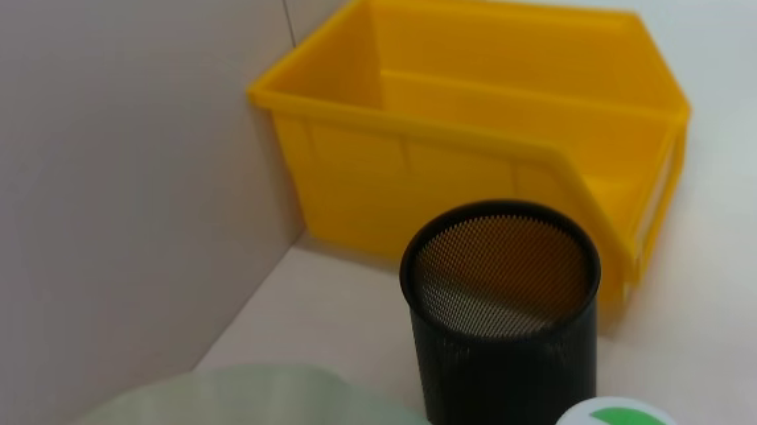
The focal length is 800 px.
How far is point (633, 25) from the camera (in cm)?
47.2
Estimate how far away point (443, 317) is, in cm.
37.3
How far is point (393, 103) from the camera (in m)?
0.575
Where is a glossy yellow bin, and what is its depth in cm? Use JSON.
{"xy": [424, 104], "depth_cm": 56.5}
